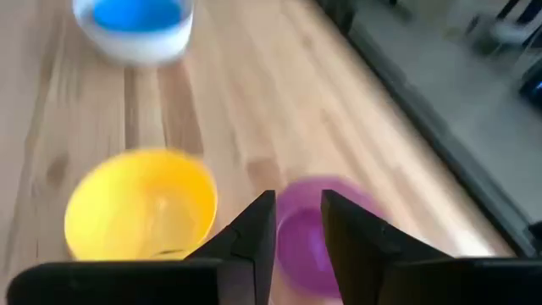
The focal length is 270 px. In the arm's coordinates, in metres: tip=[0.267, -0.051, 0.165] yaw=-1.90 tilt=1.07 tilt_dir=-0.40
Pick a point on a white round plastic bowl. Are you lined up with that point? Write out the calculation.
White round plastic bowl: pixel (151, 47)
Going straight down, the gripper lands at: (257, 301)
Gap right in the image ≈ -0.171 m
Gap up in the image ≈ 0.307 m
Image right, in the arm's axes = (cos(yaw), sin(yaw)) = (cos(-1.90), sin(-1.90)) = (-0.323, -0.946)
Image up, in the arm's axes = (-sin(yaw), cos(yaw)) = (0.946, -0.323)
Move = gap right * image right + gap up * image up = -0.171 * (-0.323, -0.946) + 0.307 * (0.946, -0.323) = (0.346, 0.063) m
Goal = tip + move = (0.267, -0.051) + (0.346, 0.063) = (0.613, 0.012) m
Length of the move = sqrt(0.346^2 + 0.063^2) = 0.352 m
Lined up (within 0.02 m)? 0.352 >= 0.02, so no
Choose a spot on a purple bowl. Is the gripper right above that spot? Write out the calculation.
Purple bowl: pixel (301, 252)
Going straight down, the gripper lands at: (257, 301)
Gap right in the image ≈ 0.044 m
Gap up in the image ≈ 0.046 m
Image right, in the arm's axes = (cos(yaw), sin(yaw)) = (cos(-1.90), sin(-1.90)) = (-0.323, -0.946)
Image up, in the arm's axes = (-sin(yaw), cos(yaw)) = (0.946, -0.323)
Move = gap right * image right + gap up * image up = 0.044 * (-0.323, -0.946) + 0.046 * (0.946, -0.323) = (0.029, -0.056) m
Goal = tip + move = (0.267, -0.051) + (0.029, -0.056) = (0.296, -0.107) m
Length of the move = sqrt(0.029^2 + (-0.056)^2) = 0.063 m
Lined up (within 0.02 m)? 0.063 >= 0.02, so no
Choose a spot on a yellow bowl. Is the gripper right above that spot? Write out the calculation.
Yellow bowl: pixel (141, 207)
Going straight down, the gripper lands at: (257, 301)
Gap right in the image ≈ -0.120 m
Gap up in the image ≈ 0.076 m
Image right, in the arm's axes = (cos(yaw), sin(yaw)) = (cos(-1.90), sin(-1.90)) = (-0.323, -0.946)
Image up, in the arm's axes = (-sin(yaw), cos(yaw)) = (0.946, -0.323)
Move = gap right * image right + gap up * image up = -0.120 * (-0.323, -0.946) + 0.076 * (0.946, -0.323) = (0.111, 0.089) m
Goal = tip + move = (0.267, -0.051) + (0.111, 0.089) = (0.378, 0.038) m
Length of the move = sqrt(0.111^2 + 0.089^2) = 0.142 m
Lined up (within 0.02 m)? 0.142 >= 0.02, so no
